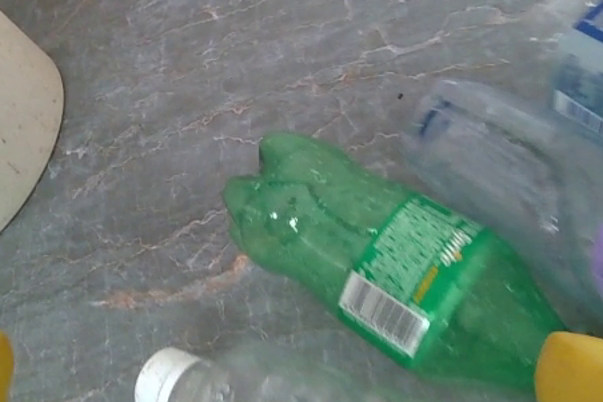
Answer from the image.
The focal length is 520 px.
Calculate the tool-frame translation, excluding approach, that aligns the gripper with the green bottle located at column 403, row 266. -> right 1.7 in, down 1.5 in
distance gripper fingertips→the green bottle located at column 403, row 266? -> 3.8 in
